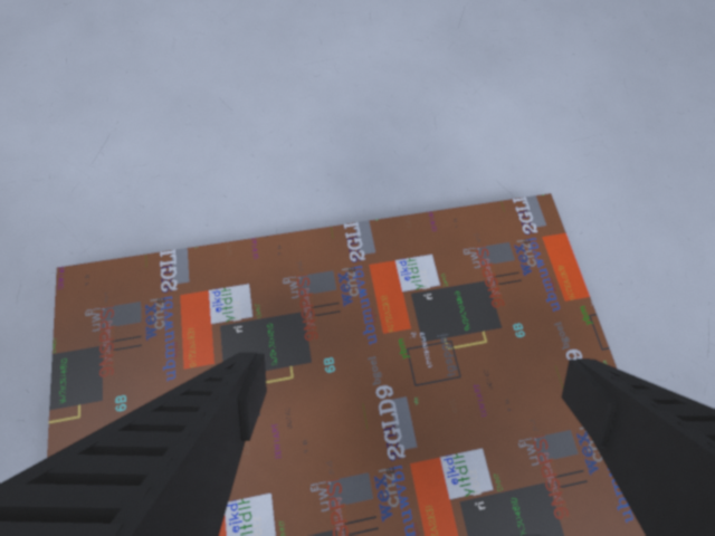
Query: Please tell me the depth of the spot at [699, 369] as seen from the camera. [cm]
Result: Somewhere near 18.4 cm.
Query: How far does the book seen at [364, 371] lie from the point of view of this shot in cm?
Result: Maybe 16.5 cm.
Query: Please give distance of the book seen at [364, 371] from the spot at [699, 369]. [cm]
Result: It comes to 15.0 cm.
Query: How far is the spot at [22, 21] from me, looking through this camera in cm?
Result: 23.3 cm, roughly.
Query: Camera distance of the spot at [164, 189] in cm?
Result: 20.2 cm, roughly.
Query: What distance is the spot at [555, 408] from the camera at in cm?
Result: It's roughly 16.3 cm from the lens.
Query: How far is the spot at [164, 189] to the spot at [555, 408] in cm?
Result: Somewhere around 19.9 cm.
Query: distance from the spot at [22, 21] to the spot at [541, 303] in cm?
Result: Roughly 31.2 cm.
